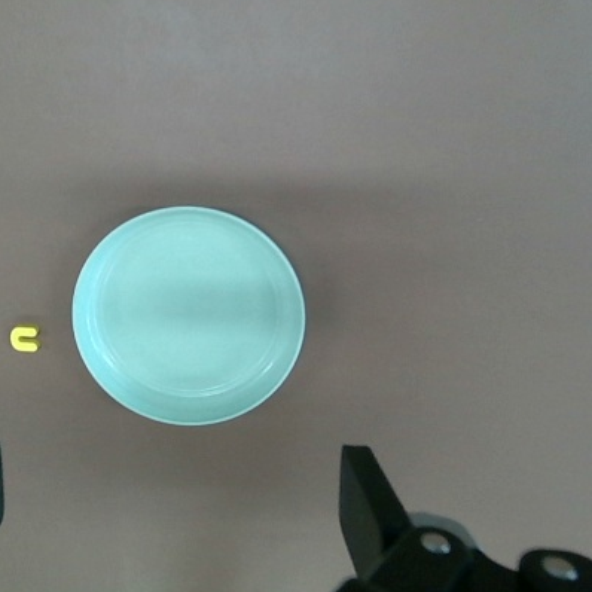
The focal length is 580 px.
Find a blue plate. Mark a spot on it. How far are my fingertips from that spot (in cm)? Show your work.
Where the fingertips would meet: pixel (177, 460), depth ≈ 16.4 cm
Blue plate: pixel (189, 299), depth ≈ 50.7 cm
Ahead = object depth − fingertip depth = 50.7 − 16.4 = 34.3 cm
Right of the fingertips ≈ -1.1 cm
Down from the fingertips ≈ -1.7 cm
Total distance = √(ahead² + right² + down²) = √(34.3² + (-1.1)² + (-1.7)²) = 34.4 cm
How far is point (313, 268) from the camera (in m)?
0.50
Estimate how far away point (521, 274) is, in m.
0.49
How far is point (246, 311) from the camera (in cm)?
50.6
